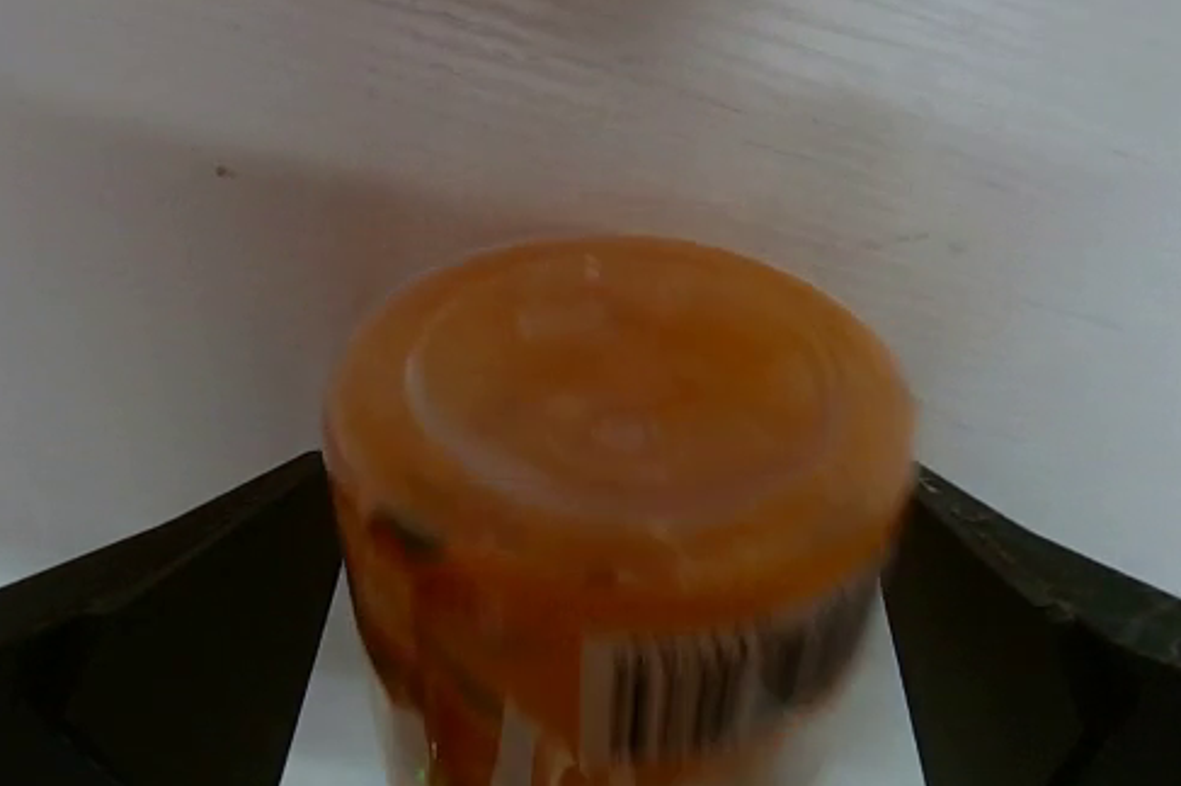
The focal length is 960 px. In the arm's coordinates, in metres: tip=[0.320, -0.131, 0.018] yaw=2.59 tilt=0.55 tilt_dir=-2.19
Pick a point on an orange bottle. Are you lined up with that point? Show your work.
Orange bottle: pixel (622, 471)
Going straight down, the gripper lands at: (604, 480)
Offset right in the picture ≈ 0.003 m
Offset up in the picture ≈ 0.018 m
Picture right, in the arm's axes = (cos(yaw), sin(yaw)) = (cos(2.59), sin(2.59)) = (-0.852, 0.524)
Picture up, in the arm's axes = (-sin(yaw), cos(yaw)) = (-0.524, -0.852)
Move = offset right × picture right + offset up × picture up = 0.003 × (-0.852, 0.524) + 0.018 × (-0.524, -0.852) = (-0.012, -0.014) m
New position = tip + move = (0.320, -0.131) + (-0.012, -0.014) = (0.308, -0.145) m
Length of the move = √((-0.012)² + (-0.014)²) = 0.018 m
Lined up (within 0.02 m)? 0.018 < 0.02, so yes
